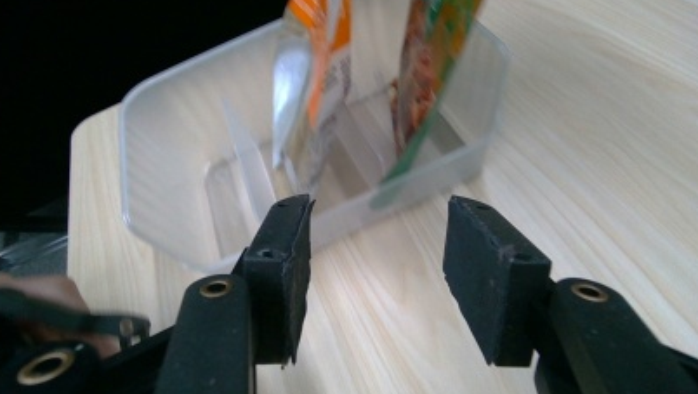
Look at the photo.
Operator: how far pixel (256,174) from pixel (625,125)
In centimetres, please. Number only.
Robot: 29.0
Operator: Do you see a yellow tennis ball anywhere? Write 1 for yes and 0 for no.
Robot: 0
Operator: Depth estimate for the bin at (172,162), please. In centimetres, please. Number only. Answer "n/a" if you can't see it.
Robot: 29.4
Operator: Give a pixel on the green bag, and its distance along the optical axis in centimetres. Answer "n/a" if you can't see it.
Robot: (429,66), 20.7 cm
Operator: is pixel (320,203) closer than 18 cm to the camera
Write 1 for yes and 0 for no.
Robot: 0
